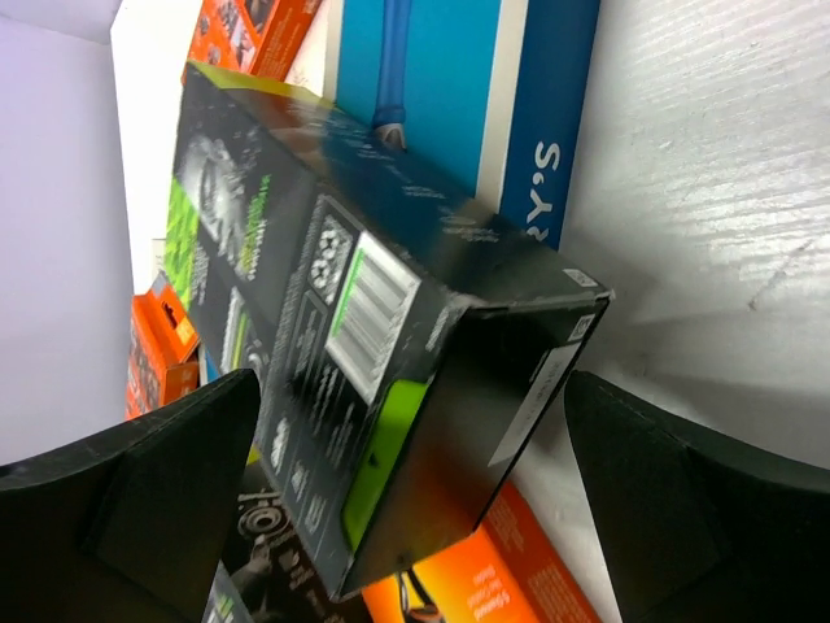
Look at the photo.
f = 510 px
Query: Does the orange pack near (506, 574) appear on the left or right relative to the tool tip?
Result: The orange pack near (506, 574)? right.
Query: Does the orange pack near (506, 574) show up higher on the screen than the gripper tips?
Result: No.
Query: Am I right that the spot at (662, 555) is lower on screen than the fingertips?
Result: Yes.
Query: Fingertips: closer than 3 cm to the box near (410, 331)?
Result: No
